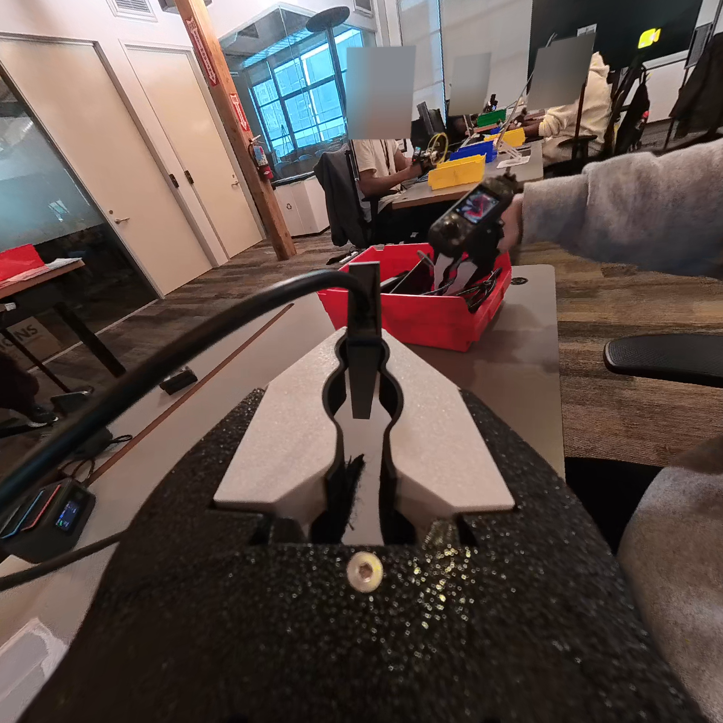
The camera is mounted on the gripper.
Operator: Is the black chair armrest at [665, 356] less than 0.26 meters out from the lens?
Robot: Nope
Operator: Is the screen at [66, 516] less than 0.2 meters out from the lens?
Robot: Nope
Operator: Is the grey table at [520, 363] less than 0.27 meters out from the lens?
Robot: Nope
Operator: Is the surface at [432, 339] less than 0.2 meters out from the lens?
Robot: Nope
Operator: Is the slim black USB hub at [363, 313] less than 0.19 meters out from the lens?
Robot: Yep
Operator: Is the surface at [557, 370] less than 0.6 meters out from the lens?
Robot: Yep
